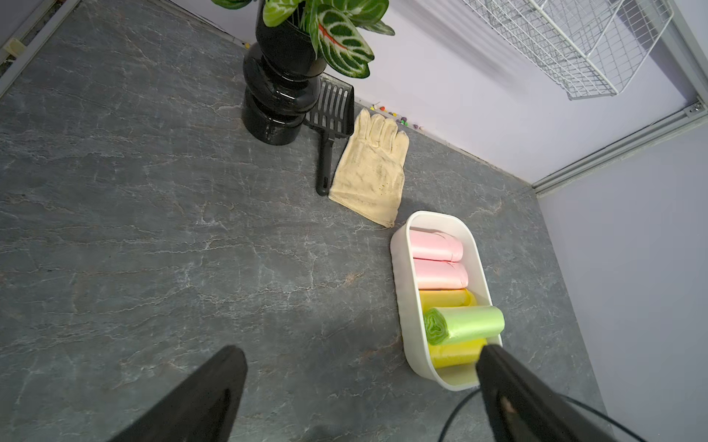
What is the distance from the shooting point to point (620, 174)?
686mm

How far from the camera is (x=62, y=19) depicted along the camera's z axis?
0.317m

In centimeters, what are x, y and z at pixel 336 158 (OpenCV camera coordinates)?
(-3.6, -10.2, 45.4)

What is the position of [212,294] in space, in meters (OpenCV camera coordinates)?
(-0.168, 0.083, 0.290)

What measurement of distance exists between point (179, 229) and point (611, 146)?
104.3 centimetres

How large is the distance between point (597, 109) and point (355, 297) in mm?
735

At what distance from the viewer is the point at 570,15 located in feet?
1.378

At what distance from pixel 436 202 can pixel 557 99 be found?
374mm

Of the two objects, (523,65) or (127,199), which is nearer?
(127,199)

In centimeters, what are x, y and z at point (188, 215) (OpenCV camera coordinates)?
(-20.8, -0.4, 30.6)

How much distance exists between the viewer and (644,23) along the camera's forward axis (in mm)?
424

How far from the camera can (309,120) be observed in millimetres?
434

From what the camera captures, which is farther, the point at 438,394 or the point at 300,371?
the point at 438,394

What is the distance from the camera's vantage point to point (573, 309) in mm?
681

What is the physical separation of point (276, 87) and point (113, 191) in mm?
218

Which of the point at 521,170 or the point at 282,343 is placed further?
the point at 521,170

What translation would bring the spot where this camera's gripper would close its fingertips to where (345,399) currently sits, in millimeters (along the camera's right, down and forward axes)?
(-14, 167, 223)

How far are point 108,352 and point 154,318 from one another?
1.56 inches

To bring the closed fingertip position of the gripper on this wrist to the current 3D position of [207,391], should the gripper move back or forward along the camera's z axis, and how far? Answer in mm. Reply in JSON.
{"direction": "back", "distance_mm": 21}

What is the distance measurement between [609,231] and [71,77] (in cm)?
111.4

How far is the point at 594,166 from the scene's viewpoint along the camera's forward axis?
0.735 meters

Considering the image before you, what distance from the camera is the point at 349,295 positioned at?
0.371 meters

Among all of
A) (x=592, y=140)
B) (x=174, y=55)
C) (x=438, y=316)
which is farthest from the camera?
(x=592, y=140)

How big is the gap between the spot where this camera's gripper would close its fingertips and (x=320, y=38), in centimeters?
23.9

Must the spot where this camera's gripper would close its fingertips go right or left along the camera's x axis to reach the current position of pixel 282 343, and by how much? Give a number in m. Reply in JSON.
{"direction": "left", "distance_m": 0.092}

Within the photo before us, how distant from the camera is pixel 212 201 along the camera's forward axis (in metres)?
0.326

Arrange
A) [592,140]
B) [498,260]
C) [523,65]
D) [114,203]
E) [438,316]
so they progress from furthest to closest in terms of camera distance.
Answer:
[592,140] → [498,260] → [523,65] → [438,316] → [114,203]
